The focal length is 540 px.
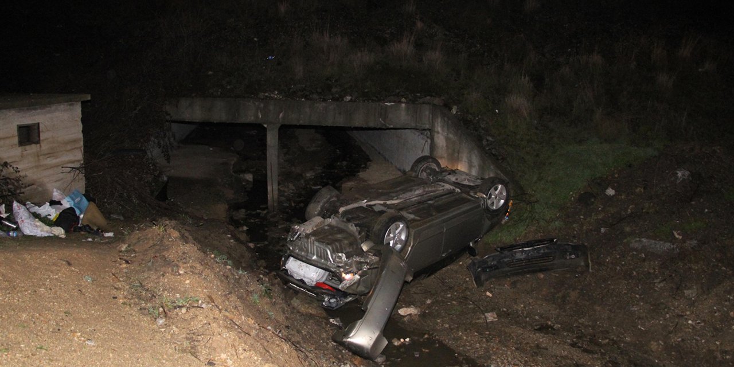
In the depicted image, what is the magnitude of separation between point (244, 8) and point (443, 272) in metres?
12.5

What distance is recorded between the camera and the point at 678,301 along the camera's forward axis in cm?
782

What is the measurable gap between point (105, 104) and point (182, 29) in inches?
146

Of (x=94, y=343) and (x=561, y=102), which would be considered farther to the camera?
(x=561, y=102)

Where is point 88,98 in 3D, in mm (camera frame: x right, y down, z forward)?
(-5164, -1579, 10039)

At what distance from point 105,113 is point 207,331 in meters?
10.2

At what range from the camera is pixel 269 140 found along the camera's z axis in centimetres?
1297

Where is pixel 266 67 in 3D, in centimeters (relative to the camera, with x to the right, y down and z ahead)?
(-267, -310, 1443)

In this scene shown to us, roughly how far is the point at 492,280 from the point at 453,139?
419 cm

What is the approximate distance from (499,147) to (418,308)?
4926mm

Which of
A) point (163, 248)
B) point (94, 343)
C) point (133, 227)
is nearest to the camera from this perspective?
point (94, 343)

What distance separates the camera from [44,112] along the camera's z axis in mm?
9242

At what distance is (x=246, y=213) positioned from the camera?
495 inches

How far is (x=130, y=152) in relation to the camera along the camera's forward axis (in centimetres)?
1145

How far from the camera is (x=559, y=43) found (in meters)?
15.6

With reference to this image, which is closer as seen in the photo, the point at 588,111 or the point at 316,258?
the point at 316,258

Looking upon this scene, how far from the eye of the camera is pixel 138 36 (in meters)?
16.7

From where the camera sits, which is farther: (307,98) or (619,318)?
(307,98)

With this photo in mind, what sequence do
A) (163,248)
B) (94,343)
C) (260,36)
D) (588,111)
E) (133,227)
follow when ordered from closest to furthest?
(94,343), (163,248), (133,227), (588,111), (260,36)

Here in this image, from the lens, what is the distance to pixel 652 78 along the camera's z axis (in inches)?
517

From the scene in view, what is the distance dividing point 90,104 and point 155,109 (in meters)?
1.96

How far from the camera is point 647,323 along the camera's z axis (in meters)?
7.67

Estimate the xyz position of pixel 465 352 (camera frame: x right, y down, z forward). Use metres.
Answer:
(1.34, 2.29, 7.31)
